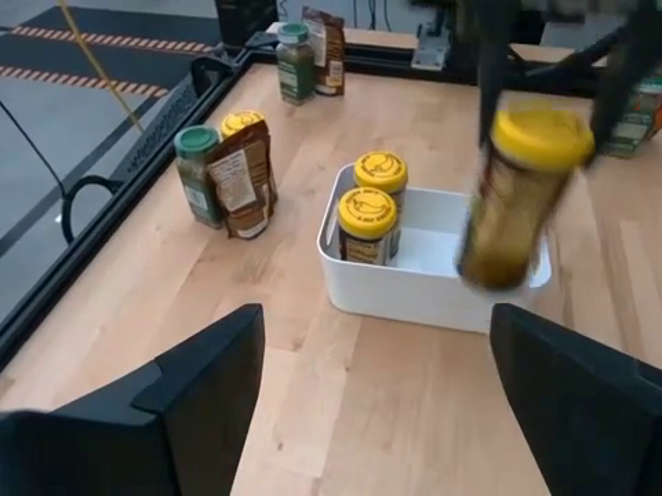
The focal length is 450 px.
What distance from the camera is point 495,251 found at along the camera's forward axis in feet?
0.823

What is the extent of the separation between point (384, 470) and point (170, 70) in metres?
2.656

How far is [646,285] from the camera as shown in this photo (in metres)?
0.444

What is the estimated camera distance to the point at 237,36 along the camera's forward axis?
8.323 feet

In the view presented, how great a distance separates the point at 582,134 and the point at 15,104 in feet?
9.373

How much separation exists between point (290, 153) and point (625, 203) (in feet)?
1.389

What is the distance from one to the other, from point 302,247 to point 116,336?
204 mm

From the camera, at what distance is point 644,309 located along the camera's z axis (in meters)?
0.426

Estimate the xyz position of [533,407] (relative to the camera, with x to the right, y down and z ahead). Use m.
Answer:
(0.040, 0.031, 0.087)

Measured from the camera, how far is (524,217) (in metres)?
0.232

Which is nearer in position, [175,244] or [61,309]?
[61,309]

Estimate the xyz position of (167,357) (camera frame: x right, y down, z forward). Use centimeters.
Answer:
(-2.8, 1.9, 7.7)

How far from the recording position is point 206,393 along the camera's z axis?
0.071 metres

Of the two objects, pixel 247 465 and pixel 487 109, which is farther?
pixel 247 465

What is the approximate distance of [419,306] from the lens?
0.394 metres

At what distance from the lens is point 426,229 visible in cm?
50.0

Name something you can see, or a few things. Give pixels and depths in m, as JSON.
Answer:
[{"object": "orange-brown packet", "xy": [242, 171], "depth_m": 0.452}, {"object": "green-lidded jar", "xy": [196, 171], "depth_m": 0.455}, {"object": "white tray", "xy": [436, 283], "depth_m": 0.362}]

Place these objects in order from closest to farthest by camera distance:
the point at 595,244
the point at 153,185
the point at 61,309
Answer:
1. the point at 61,309
2. the point at 595,244
3. the point at 153,185
